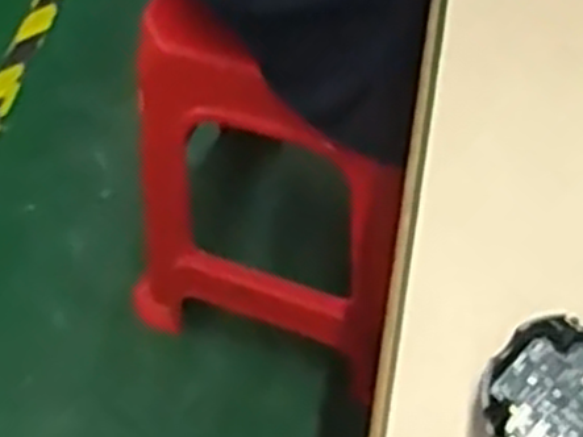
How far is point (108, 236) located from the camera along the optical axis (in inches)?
53.97

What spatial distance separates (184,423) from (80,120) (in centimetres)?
50.5

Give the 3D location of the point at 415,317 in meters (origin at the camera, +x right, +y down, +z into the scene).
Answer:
(0.054, 0.043, 0.439)

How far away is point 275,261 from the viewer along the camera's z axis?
1.344 meters

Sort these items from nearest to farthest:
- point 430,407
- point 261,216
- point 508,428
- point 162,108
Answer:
point 508,428 → point 430,407 → point 162,108 → point 261,216

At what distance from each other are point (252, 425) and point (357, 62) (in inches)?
22.37

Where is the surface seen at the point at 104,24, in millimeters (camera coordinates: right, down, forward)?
(-306, -318, 1582)

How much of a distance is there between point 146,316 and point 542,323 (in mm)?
953

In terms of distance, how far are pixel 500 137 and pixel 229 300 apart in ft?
2.231

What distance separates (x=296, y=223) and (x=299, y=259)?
0.174ft

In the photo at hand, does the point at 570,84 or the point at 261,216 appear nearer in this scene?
the point at 570,84

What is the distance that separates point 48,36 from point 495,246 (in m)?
1.266

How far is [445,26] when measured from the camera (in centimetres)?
53.7

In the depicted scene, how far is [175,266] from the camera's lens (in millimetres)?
1152

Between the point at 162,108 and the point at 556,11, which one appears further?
the point at 162,108

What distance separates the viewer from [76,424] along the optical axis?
1231mm

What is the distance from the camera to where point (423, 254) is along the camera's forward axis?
0.458m

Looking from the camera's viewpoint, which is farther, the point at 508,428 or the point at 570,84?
the point at 570,84

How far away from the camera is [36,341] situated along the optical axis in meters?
1.296

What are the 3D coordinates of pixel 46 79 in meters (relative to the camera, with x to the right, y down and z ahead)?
(-0.387, -0.219, 1.531)

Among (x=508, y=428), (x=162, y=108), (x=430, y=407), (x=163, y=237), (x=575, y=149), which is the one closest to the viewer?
(x=508, y=428)

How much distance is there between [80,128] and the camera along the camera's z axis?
1461mm

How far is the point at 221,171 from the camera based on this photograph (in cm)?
142.7
